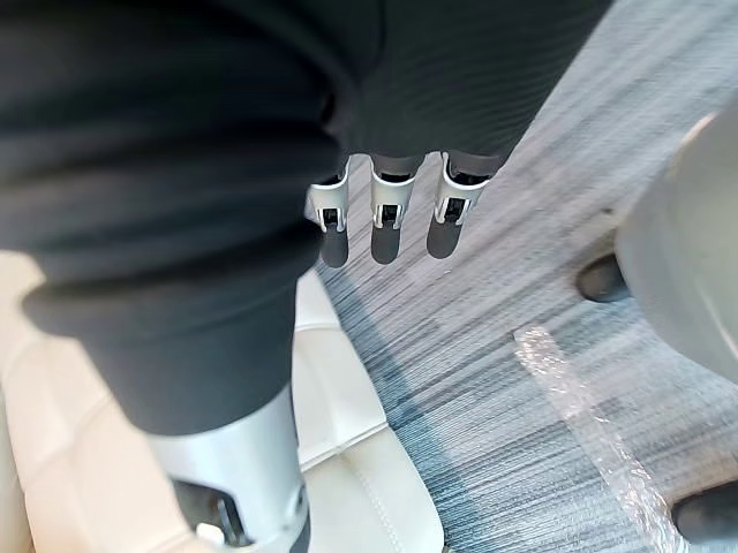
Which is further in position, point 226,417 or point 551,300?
point 551,300

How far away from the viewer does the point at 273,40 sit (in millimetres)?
42

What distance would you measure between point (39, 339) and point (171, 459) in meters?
0.684

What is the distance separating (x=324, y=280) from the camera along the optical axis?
79.1cm

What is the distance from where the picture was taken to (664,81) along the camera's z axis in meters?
0.495

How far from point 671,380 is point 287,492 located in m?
0.616

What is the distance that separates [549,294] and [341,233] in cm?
52.0

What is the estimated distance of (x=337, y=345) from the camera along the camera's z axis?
2.131 feet

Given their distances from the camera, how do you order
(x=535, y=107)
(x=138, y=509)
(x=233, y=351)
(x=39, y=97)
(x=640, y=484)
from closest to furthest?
(x=39, y=97)
(x=233, y=351)
(x=535, y=107)
(x=138, y=509)
(x=640, y=484)

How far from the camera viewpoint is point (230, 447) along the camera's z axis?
0.211 feet

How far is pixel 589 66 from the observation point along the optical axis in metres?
0.541

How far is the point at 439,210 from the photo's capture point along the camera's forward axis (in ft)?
0.501

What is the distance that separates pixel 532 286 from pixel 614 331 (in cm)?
13.0

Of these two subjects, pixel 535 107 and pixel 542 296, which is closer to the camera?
pixel 535 107

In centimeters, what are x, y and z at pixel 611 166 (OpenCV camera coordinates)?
(37.8, -18.8, 52.7)

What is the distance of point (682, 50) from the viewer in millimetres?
485

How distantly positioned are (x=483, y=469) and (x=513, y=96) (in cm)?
68.1

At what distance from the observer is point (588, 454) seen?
0.538 metres

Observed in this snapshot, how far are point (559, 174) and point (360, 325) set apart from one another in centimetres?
45.4

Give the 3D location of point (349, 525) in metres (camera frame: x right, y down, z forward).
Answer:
(-0.014, 0.282, 0.418)

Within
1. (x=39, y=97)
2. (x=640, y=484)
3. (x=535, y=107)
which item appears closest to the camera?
(x=39, y=97)

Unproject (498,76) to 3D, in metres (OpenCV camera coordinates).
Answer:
(0.025, -0.039, 0.064)

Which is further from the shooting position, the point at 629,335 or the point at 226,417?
the point at 629,335
